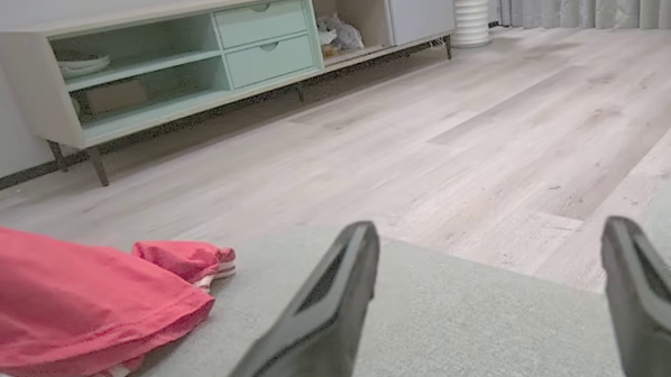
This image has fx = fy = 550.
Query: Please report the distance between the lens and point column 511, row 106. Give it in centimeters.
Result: 215.9 cm.
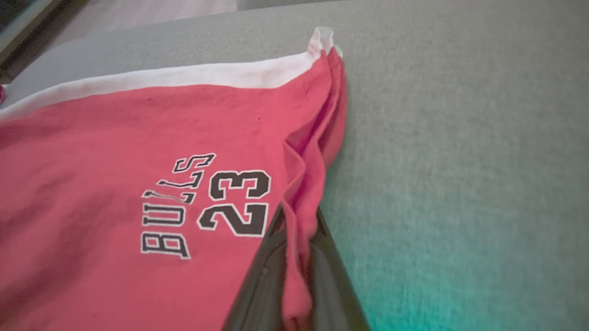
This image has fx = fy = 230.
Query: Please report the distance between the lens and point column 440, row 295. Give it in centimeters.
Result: 8.7 cm.
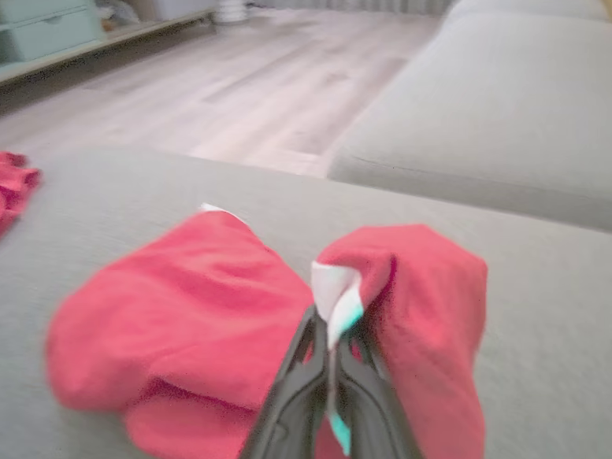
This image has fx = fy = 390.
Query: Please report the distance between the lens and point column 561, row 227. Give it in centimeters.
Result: 34.6 cm.
